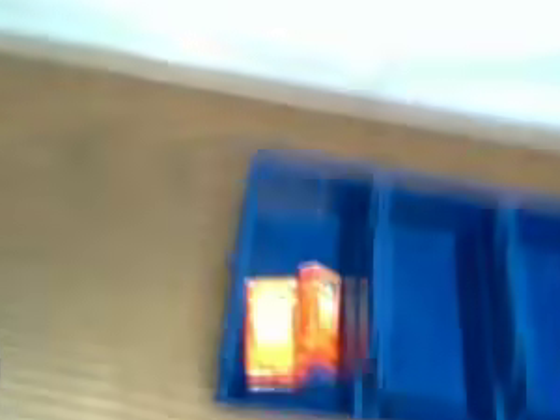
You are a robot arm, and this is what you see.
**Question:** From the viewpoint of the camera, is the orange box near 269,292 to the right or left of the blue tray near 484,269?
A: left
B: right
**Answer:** A

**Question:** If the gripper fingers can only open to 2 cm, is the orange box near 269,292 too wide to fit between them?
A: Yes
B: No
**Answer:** A

